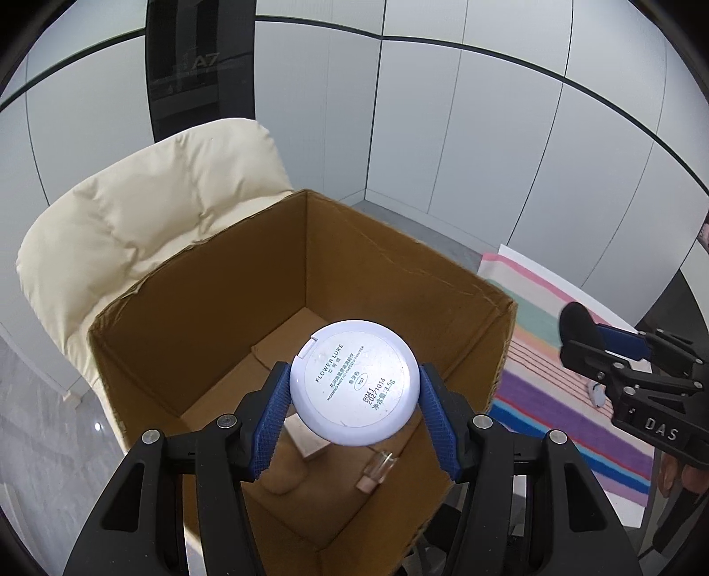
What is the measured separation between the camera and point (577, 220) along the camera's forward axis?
883 millimetres

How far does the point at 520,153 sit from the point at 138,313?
134.7cm

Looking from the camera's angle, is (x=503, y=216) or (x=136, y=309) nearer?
(x=136, y=309)

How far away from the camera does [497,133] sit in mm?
921

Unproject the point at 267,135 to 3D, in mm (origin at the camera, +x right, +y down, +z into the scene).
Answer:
(-160, -306, 426)

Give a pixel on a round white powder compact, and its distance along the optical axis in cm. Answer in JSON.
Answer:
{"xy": [355, 383], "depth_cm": 10.7}

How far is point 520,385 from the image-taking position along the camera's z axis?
0.348 metres

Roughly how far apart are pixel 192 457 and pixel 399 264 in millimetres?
272

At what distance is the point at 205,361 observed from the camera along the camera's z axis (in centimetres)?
30.9

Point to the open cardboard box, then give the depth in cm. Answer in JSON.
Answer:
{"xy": [200, 284], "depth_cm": 24.9}

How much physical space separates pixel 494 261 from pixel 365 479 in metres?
0.513

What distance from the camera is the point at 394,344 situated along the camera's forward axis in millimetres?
116

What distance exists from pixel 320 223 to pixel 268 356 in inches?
8.07

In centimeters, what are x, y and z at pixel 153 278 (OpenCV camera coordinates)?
(-17.7, -1.9, 19.5)

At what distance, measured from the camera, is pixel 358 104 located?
1109 millimetres

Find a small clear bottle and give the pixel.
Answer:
(377,472)

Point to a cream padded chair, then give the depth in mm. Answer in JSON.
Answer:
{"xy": [146, 213], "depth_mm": 316}

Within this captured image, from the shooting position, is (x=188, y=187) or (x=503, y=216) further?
(x=503, y=216)

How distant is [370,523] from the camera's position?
0.595 ft

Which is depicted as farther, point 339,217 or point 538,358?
point 538,358

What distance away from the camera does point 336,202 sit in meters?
0.300
